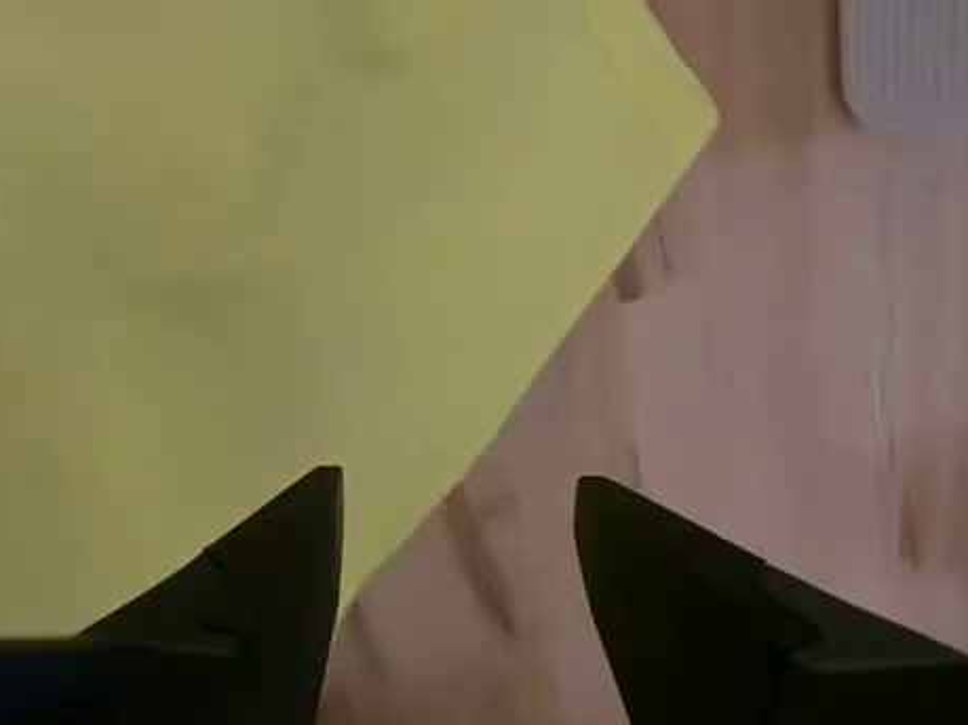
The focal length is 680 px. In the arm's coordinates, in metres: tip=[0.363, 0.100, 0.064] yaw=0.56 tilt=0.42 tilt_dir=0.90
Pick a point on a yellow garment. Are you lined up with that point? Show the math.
Yellow garment: pixel (165, 251)
Spot straight below the gripper: (335, 399)
Offset right in the image ≈ -0.038 m
Offset up in the image ≈ 0.037 m
Image right, in the arm's axes = (cos(yaw), sin(yaw)) = (cos(0.56), sin(0.56)) = (0.847, 0.531)
Image up, in the arm's axes = (-sin(yaw), cos(yaw)) = (-0.531, 0.847)
Move = offset right × image right + offset up × image up = -0.038 × (0.847, 0.531) + 0.037 × (-0.531, 0.847) = (-0.052, 0.011) m
New position = tip + move = (0.363, 0.100) + (-0.052, 0.011) = (0.311, 0.111) m
Distance to move = √((-0.052)² + 0.011²) = 0.053 m
Lined up (within 0.02 m)? 0.053 ≥ 0.02, so no
